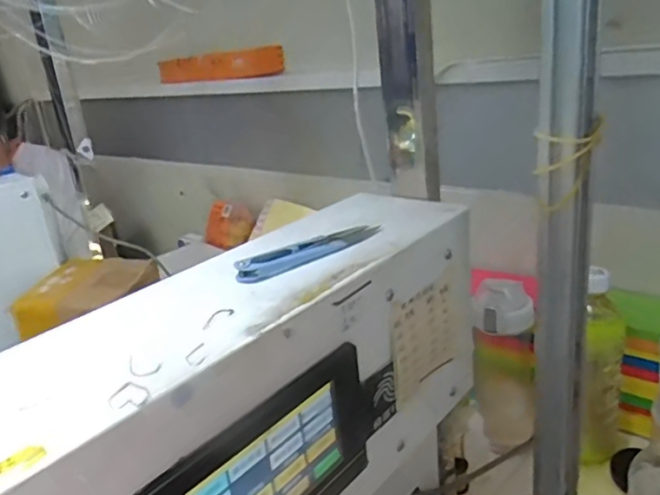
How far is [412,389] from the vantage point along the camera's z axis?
35.9 centimetres

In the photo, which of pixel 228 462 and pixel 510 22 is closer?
pixel 228 462

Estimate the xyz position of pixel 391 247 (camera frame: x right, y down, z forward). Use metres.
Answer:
(0.037, 0.000, 0.337)

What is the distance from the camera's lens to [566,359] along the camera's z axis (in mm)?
348

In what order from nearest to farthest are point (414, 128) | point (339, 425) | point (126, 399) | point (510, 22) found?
point (126, 399) → point (339, 425) → point (414, 128) → point (510, 22)

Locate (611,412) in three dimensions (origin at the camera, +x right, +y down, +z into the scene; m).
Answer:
(0.285, 0.166, 0.566)

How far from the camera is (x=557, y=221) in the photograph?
0.313m

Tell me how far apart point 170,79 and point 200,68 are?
0.076 m

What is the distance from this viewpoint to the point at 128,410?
0.208m

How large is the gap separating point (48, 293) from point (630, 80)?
2.145ft

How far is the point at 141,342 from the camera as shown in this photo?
25.4 centimetres

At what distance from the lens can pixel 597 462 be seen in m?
0.563

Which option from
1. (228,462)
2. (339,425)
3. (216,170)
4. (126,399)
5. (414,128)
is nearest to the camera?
(126,399)

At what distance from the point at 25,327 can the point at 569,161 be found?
0.586 metres

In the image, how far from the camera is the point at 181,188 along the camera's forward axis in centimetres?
109.2

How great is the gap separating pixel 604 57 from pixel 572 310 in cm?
29.0

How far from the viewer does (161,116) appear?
101.9 centimetres

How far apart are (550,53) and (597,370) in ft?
1.168

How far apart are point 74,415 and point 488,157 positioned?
58.5 centimetres

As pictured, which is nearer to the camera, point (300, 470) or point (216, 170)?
point (300, 470)

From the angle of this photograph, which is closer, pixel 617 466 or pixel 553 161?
pixel 553 161

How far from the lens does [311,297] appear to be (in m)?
0.284

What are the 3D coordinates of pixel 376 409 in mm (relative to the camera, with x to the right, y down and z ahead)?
(28, 96, 332)
